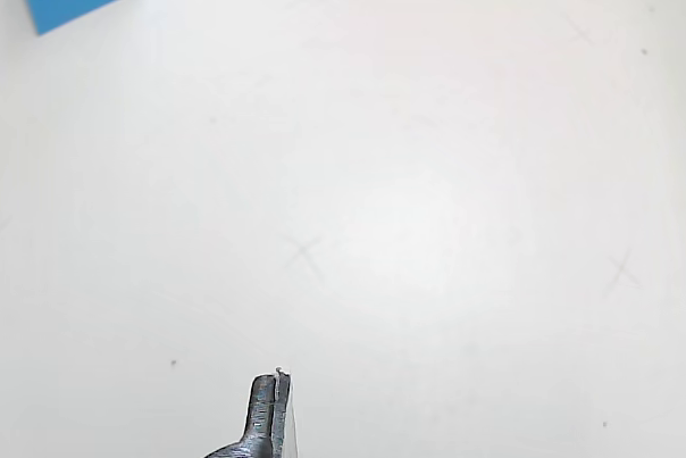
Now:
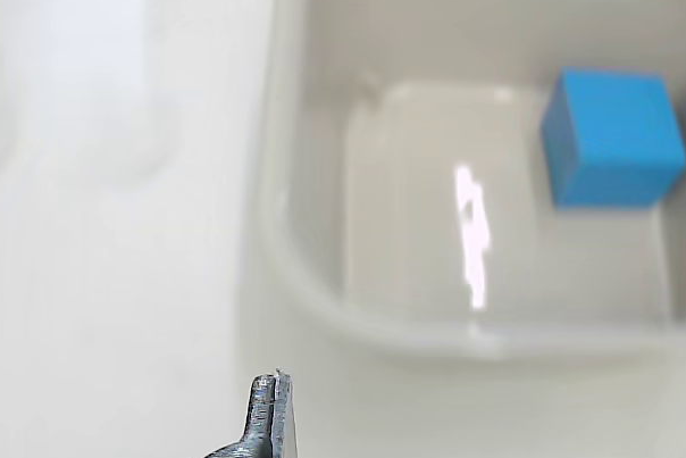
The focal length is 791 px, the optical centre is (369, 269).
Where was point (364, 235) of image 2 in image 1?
out of view
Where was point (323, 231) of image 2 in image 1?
out of view
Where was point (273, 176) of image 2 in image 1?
out of view
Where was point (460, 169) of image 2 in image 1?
out of view
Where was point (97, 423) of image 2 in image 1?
out of view
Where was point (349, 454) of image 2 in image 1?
out of view
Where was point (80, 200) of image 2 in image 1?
out of view
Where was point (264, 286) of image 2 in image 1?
out of view
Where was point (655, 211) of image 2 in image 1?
out of view
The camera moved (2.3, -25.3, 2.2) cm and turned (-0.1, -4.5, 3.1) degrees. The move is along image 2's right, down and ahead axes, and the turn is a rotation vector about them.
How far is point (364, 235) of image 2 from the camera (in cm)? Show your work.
In image 1: out of view, so can't triangulate
Estimated depth ≈ 33.7 cm
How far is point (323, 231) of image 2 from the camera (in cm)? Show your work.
In image 1: out of view, so can't triangulate
Estimated depth ≈ 32.6 cm
